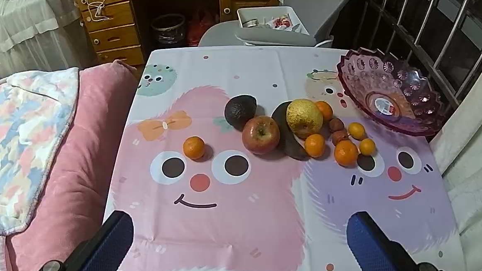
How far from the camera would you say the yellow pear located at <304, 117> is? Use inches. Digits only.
17.2
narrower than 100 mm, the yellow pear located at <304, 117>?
yes
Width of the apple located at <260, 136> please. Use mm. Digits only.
65
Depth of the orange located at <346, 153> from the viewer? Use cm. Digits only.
42.3
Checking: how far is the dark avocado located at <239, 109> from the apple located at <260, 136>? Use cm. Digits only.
6.6
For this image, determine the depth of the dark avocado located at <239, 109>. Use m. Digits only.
0.457
